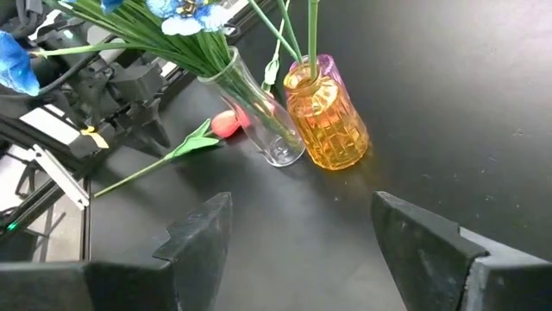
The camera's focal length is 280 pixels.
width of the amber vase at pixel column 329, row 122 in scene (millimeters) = 55
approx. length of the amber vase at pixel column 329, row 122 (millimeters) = 114
